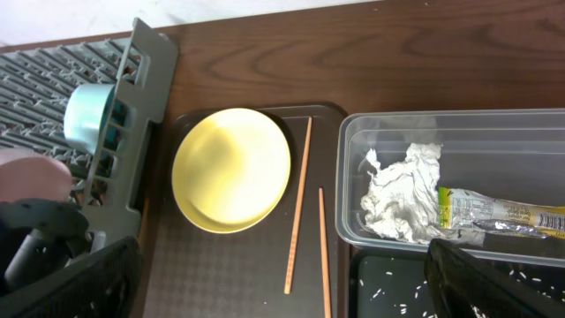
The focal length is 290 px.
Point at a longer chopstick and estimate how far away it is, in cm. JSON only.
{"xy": [309, 129], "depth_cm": 41.4}
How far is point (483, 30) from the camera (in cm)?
39.2
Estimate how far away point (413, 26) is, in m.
0.422
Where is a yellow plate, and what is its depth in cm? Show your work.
Position in the image: (232, 158)
Edge pixels: (231, 109), (231, 231)
Span in pixels = 231 - 109 = 122 px
True span: about 18.5 cm
Distance from the camera = focal length * true span / span in pixels = 290 * 18.5 / 122 = 44.0 cm
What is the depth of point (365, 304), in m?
0.332
